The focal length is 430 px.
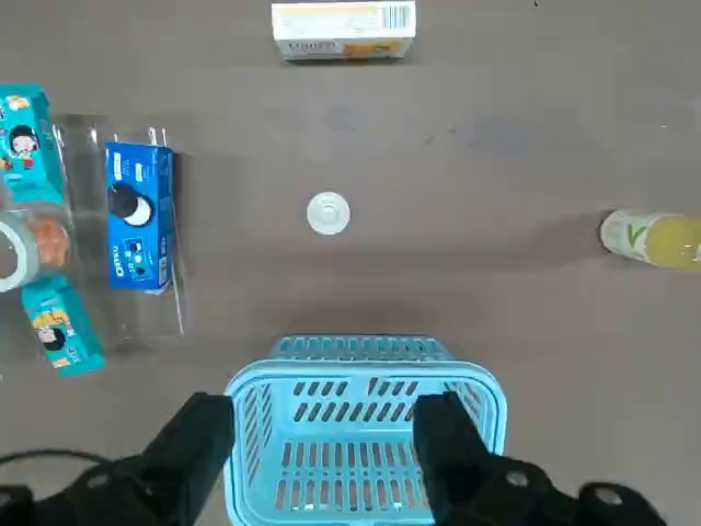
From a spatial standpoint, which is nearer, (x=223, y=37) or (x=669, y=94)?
(x=223, y=37)

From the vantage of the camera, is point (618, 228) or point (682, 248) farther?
point (618, 228)

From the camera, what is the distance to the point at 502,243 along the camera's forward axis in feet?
2.020

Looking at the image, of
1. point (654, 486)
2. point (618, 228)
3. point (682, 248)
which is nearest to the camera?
point (682, 248)

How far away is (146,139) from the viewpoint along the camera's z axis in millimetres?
566

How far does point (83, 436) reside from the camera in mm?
659

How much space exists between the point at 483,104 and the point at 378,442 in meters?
0.526

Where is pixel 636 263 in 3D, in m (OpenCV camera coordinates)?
(0.424, -0.006, 0.630)

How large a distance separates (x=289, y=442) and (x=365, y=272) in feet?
0.969

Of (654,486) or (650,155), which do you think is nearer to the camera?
(650,155)

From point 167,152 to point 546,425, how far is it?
69.5 centimetres

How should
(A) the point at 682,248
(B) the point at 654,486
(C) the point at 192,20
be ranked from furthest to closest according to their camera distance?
(B) the point at 654,486, (C) the point at 192,20, (A) the point at 682,248

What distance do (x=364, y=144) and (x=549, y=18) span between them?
0.955 ft

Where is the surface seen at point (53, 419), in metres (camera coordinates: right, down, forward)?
(-0.466, 0.235, 0.651)

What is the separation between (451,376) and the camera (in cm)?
46.9

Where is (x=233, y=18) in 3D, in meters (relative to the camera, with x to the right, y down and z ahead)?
(-0.153, -0.319, 0.537)

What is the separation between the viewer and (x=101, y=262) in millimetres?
599

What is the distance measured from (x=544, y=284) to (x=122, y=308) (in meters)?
0.626

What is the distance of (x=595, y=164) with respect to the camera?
595mm

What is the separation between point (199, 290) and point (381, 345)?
10.78 inches

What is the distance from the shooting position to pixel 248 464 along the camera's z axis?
0.528 meters

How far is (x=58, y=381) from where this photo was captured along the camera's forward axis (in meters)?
0.638

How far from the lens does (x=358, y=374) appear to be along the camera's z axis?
46.3 cm
